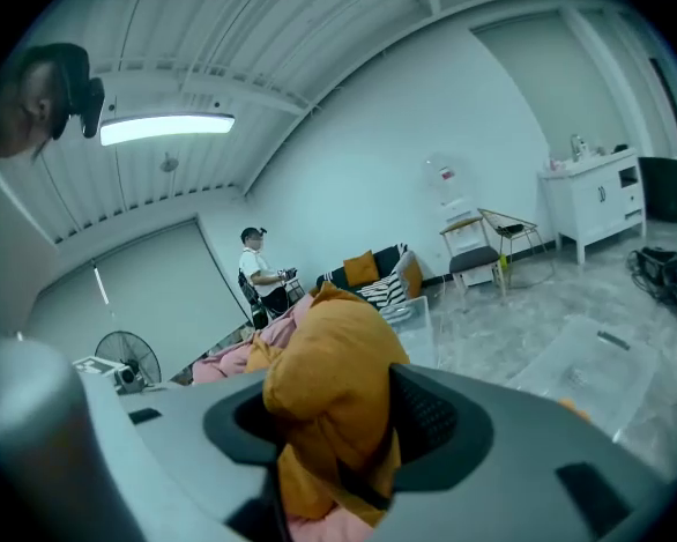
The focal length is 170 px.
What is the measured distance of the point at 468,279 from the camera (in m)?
1.487

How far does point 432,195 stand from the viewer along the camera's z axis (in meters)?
1.603

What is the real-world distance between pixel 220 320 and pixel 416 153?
3428 mm

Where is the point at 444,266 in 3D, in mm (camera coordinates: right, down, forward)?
(1231, -60, 1826)

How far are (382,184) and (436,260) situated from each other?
1.076m

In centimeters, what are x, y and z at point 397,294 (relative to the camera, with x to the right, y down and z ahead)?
(53.3, 20.6, 149.2)

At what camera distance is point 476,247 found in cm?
132.2

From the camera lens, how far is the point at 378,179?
1841 millimetres

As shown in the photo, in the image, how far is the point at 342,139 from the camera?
72.38 inches

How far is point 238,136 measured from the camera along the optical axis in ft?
5.929

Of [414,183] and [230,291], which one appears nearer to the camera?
[414,183]

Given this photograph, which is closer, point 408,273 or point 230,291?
point 408,273

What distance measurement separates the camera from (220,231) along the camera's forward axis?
2.551 meters

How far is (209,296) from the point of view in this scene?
7.721 ft

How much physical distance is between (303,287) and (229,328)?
4.843 feet

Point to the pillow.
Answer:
(328, 372)

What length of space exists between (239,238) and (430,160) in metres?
2.974

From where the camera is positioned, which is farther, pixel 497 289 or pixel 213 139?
pixel 213 139
